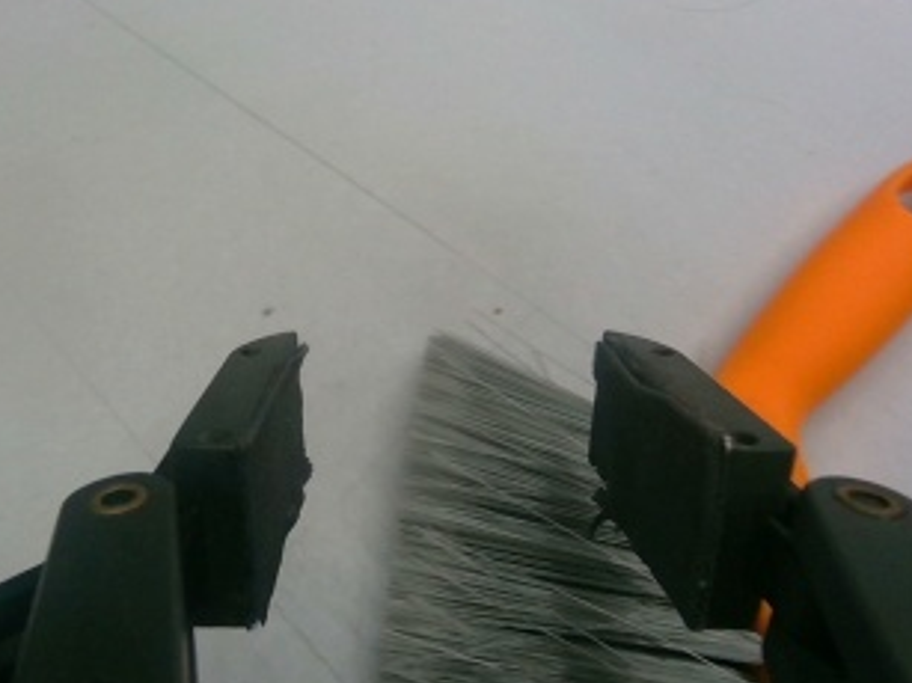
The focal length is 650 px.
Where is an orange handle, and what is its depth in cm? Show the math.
Pixel: (862, 289)
Opposite edges: (822, 241), (910, 316)
Size in the image = √((910 - 822)² + (316 - 241)²) = 116 px
Physical size ≈ 2.6 cm
Depth = focal length · physical size / size in the image = 650 · 2.6 / 116 = 14.6 cm
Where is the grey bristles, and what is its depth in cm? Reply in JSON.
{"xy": [506, 538], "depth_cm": 13.5}
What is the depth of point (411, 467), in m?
0.145
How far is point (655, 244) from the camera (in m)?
0.173
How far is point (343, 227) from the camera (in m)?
0.184
